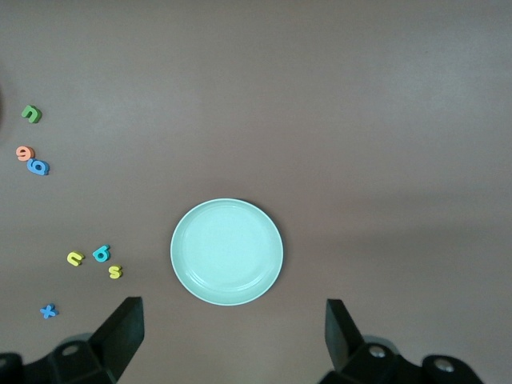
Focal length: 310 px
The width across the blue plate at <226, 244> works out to 19.9 centimetres.
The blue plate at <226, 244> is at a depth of 56.3 centimetres.
